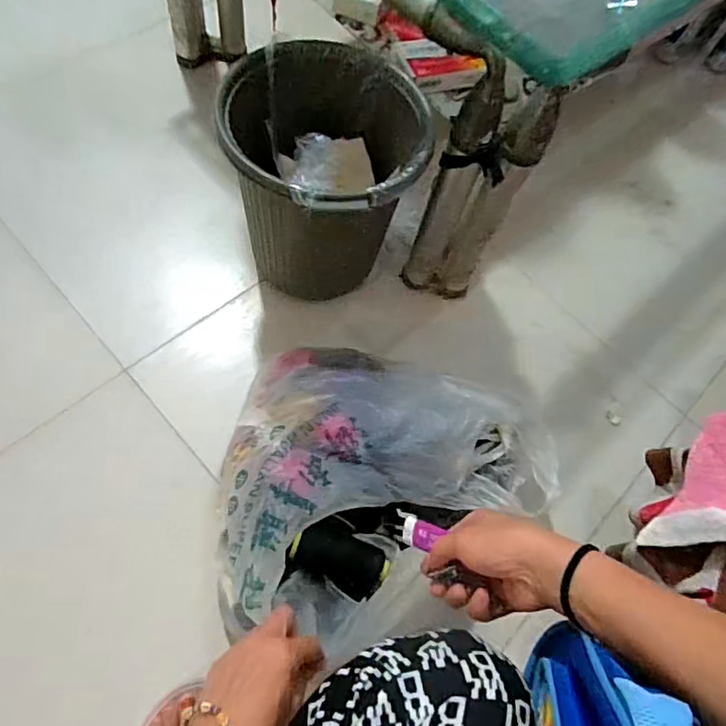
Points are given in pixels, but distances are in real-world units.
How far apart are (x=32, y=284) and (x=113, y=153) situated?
221 millimetres

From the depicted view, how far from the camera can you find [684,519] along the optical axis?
487 millimetres

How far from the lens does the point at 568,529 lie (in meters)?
0.703

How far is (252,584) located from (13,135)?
0.638 m

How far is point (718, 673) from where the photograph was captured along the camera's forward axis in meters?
0.262

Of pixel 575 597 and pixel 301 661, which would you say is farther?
pixel 301 661

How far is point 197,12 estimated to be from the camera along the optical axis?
954mm

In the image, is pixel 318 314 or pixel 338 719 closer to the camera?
pixel 338 719

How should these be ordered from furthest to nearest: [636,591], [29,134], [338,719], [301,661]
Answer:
1. [29,134]
2. [301,661]
3. [338,719]
4. [636,591]

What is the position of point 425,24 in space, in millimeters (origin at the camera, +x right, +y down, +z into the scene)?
(64, -350, 544)

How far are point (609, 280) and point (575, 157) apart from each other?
0.301 metres

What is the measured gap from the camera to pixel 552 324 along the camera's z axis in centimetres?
83.7

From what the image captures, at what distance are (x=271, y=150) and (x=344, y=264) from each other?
0.190 m

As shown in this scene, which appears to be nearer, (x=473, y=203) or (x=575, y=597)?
(x=575, y=597)

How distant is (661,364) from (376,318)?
465 mm

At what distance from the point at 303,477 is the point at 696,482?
1.344ft

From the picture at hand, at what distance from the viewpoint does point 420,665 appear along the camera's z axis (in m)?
0.340

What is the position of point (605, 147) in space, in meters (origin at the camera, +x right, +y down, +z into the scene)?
(0.487, -0.432, 1.059)

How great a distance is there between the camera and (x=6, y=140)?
2.207 feet

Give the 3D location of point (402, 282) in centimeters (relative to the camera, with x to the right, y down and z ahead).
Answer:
(6.2, -12.6, 82.7)

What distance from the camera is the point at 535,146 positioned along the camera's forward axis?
58.4 centimetres

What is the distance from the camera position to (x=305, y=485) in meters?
0.510

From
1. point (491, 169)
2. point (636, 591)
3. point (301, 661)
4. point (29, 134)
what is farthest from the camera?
point (29, 134)
